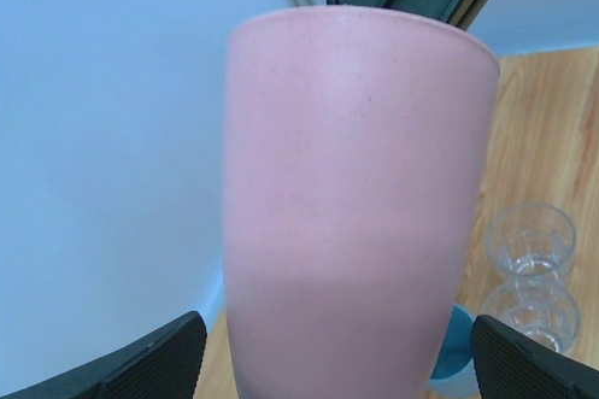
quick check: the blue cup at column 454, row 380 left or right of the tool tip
right
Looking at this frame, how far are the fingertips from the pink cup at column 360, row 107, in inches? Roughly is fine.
3
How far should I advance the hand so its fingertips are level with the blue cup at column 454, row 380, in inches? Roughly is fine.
4
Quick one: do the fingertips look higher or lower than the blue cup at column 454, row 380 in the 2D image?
higher
